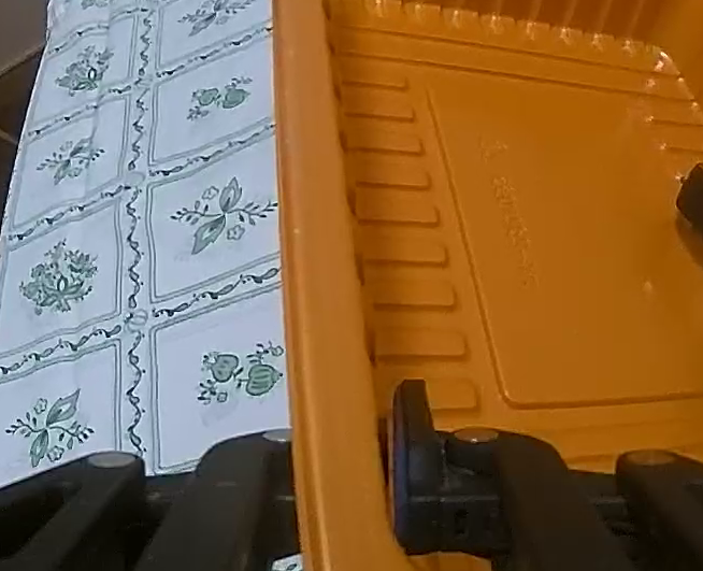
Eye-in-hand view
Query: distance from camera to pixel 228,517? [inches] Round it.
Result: 3 inches.
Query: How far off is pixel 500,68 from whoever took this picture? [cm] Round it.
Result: 27 centimeters.
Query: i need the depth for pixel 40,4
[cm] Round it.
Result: 138 centimeters.
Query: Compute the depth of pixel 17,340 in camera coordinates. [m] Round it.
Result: 0.37 meters.
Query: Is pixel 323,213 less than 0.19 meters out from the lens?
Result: Yes.
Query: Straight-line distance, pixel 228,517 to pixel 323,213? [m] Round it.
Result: 0.07 meters.
